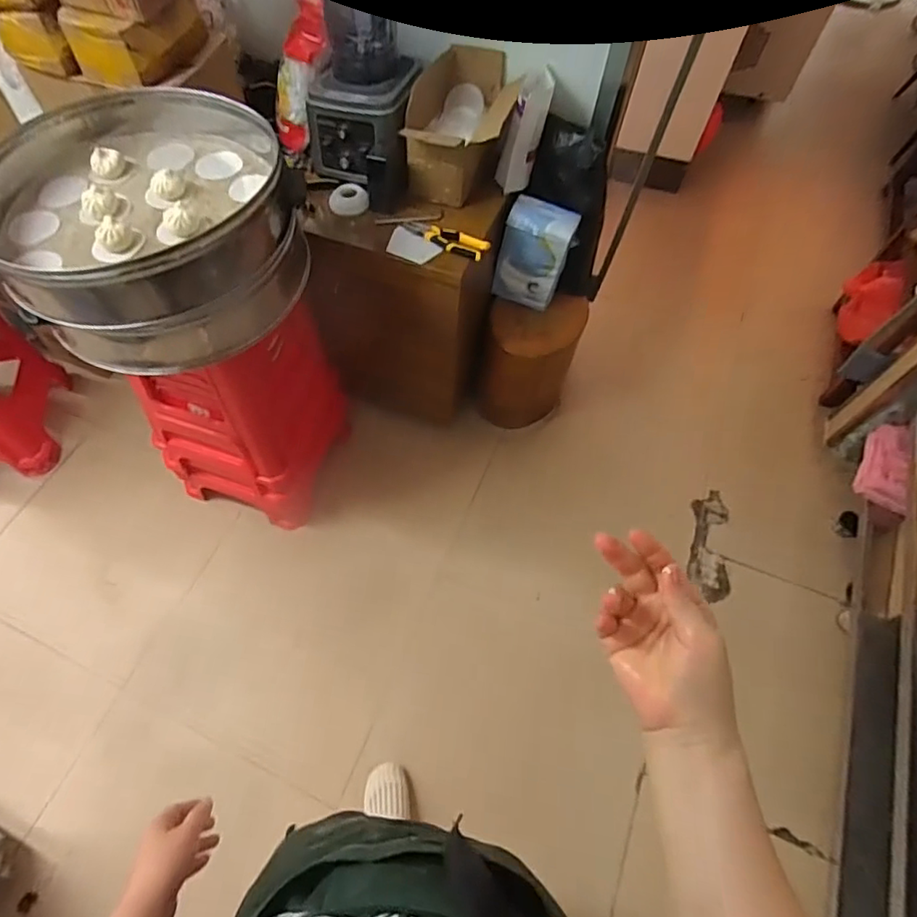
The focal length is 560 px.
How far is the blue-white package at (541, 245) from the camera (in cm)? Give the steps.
Edge pixels: (549, 202), (514, 303)
True size ≈ 26.4 cm
Apparent size = √((549 - 514)² + (303 - 202)²) = 107 px
Depth = focal length · true size / apparent size = 560 · 26.4 / 107 = 138.2 cm
